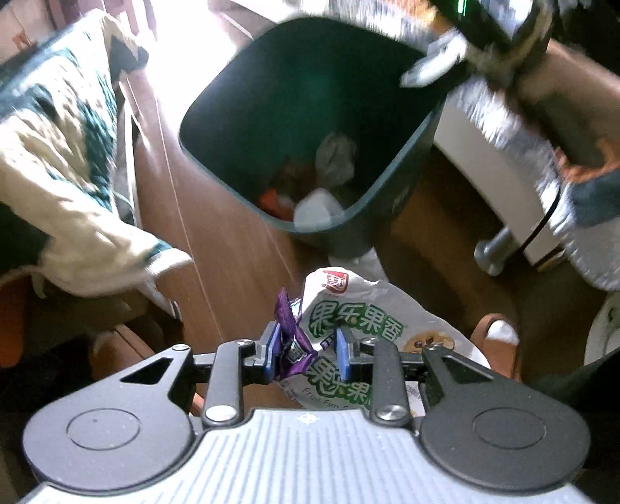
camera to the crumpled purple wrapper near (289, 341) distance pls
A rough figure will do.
Approximately 5in.
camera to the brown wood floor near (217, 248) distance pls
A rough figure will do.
Approximately 19in.
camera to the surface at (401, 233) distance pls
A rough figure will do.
Approximately 20in.
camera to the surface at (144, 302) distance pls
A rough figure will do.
Approximately 13in.
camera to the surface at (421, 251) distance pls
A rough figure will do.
Approximately 20in.
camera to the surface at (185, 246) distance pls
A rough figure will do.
Approximately 19in.
